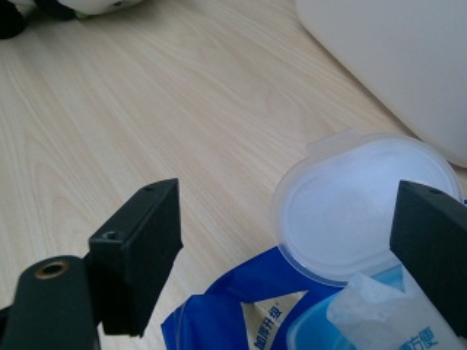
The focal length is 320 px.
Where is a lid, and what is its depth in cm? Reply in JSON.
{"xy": [336, 193], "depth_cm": 15.3}
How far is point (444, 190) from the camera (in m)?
0.146
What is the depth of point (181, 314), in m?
0.126
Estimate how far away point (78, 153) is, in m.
0.252
